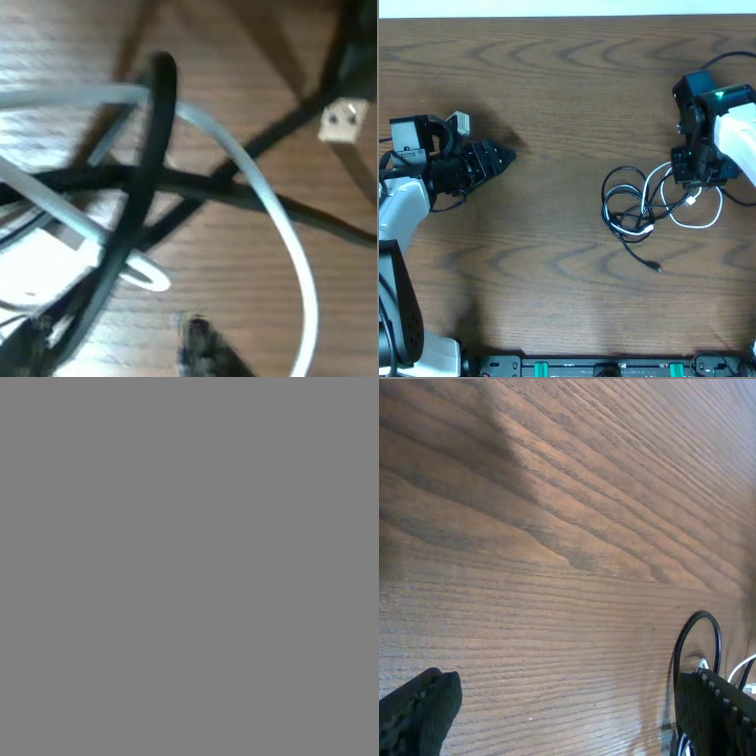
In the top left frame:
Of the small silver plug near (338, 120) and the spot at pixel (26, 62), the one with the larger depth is the small silver plug near (338, 120).
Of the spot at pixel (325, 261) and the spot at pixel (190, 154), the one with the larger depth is the spot at pixel (325, 261).
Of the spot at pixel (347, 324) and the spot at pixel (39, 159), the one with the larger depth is the spot at pixel (347, 324).
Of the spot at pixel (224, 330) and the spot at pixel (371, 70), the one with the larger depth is the spot at pixel (224, 330).
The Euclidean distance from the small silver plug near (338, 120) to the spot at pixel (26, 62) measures 84 mm.
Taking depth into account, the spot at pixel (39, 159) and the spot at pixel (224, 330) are 93 mm apart.
